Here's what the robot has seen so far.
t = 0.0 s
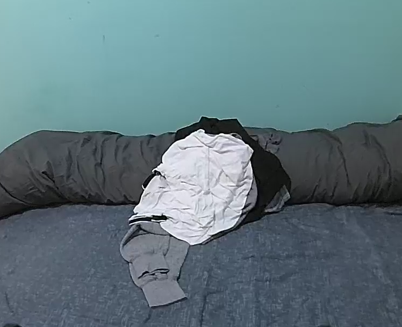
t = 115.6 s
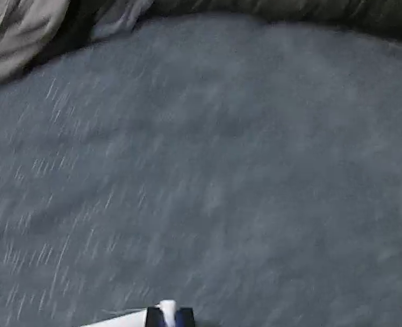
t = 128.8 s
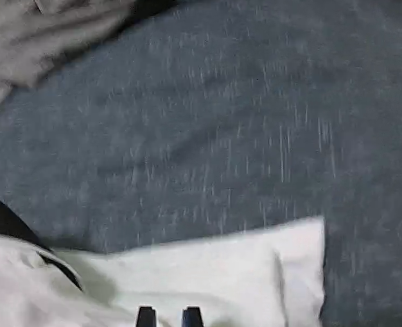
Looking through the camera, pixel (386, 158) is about 8.2 in away.
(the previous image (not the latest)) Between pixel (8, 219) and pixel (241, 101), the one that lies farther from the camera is pixel (241, 101).
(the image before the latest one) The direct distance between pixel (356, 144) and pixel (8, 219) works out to 10.2 in.
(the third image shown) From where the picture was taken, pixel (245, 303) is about 5.8 in away.
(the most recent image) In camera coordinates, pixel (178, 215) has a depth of 7.9 in.
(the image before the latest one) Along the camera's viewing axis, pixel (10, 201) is 7.6 in out.
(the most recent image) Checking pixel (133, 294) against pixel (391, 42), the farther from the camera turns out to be pixel (391, 42).
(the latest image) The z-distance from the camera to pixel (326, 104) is 9.9 in.
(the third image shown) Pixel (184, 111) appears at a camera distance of 10.5 in.
